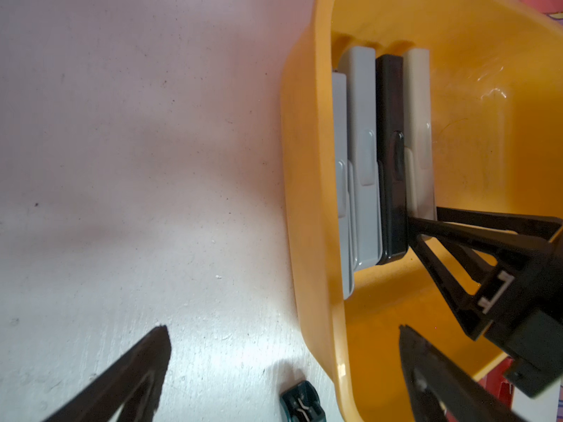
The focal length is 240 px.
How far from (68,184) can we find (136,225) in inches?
1.40

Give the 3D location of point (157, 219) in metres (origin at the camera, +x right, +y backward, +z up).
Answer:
(-0.071, -0.135, -0.005)

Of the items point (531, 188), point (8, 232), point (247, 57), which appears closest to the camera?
point (8, 232)

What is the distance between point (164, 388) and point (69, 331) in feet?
0.202

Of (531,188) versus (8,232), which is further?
(531,188)

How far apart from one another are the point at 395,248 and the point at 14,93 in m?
0.231

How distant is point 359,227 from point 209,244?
0.099 metres

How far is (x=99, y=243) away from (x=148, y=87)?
0.273ft

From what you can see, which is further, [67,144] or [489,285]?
[489,285]

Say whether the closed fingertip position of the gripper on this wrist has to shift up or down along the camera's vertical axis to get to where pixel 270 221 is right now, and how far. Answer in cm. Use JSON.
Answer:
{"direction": "up", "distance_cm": 4.2}

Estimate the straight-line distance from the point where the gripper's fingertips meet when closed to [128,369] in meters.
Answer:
0.052

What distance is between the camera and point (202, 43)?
13.9 cm

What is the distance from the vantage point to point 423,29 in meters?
0.163

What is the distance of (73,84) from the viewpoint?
11.4 centimetres

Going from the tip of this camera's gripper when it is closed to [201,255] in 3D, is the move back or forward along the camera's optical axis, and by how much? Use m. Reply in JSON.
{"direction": "forward", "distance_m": 0.051}

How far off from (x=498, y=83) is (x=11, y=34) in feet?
1.385

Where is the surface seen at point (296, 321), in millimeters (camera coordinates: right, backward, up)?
(11, -183, -80)

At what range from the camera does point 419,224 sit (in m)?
0.180

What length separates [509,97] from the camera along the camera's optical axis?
0.295 metres

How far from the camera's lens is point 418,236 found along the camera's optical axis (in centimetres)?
18.2

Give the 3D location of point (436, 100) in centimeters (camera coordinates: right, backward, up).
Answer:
(15.7, -23.9, 10.6)

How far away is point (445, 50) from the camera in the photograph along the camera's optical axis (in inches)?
7.80

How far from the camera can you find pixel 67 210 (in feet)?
0.382

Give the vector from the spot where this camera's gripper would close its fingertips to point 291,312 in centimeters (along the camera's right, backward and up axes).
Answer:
(0.8, -8.4, -2.3)

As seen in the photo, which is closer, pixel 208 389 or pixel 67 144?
pixel 67 144

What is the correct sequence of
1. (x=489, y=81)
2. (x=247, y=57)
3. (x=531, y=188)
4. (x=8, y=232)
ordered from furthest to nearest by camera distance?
(x=531, y=188)
(x=489, y=81)
(x=247, y=57)
(x=8, y=232)

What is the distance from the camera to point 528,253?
13.4cm
